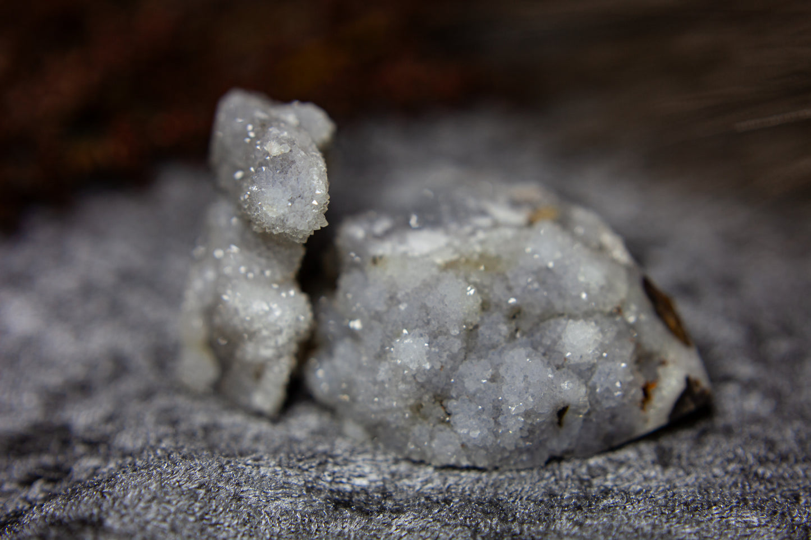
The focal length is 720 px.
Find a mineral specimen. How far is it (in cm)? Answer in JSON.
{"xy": [427, 305], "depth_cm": 9.4}
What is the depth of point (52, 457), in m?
0.099
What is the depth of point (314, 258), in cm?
10.8
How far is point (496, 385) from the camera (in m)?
0.093
